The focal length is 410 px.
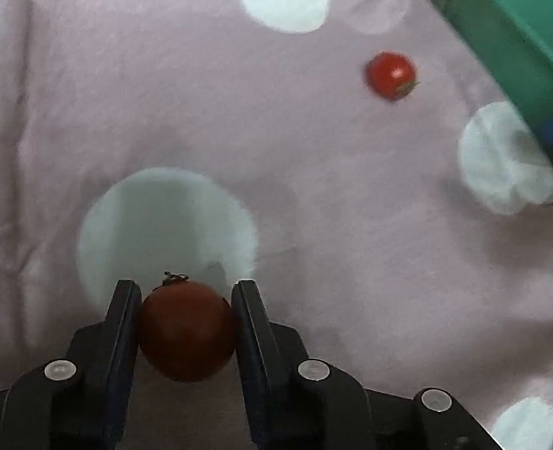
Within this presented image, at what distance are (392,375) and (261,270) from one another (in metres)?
0.068

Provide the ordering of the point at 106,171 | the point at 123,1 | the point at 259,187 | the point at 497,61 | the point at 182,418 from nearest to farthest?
the point at 182,418
the point at 106,171
the point at 259,187
the point at 123,1
the point at 497,61

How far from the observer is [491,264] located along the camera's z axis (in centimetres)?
19.4

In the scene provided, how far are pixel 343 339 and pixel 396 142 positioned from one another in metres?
0.114

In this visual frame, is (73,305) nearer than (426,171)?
Yes

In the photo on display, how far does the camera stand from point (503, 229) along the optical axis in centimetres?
20.6

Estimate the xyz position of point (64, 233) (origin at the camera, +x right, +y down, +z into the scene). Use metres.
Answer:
(-0.075, 0.004, 0.133)

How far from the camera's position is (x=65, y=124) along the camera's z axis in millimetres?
153

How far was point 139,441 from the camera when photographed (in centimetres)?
11.2

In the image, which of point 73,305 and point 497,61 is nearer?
point 73,305

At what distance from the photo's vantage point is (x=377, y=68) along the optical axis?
0.223 metres

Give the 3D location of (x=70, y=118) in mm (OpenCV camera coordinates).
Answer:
(-87, -45, 156)

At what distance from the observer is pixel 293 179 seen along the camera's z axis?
0.600ft

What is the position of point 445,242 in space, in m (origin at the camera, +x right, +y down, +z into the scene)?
(0.085, 0.010, 0.193)

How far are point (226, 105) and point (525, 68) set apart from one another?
18.9 centimetres

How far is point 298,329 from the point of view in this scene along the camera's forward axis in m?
0.151

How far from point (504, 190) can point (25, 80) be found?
25.7 centimetres

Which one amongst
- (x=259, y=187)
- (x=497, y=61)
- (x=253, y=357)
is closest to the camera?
(x=253, y=357)

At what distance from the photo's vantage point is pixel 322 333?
15.3 cm

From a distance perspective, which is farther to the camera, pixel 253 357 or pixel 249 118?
pixel 249 118

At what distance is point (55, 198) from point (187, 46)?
11.5 cm

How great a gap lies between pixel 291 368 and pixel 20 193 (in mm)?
111

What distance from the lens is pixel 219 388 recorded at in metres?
0.131
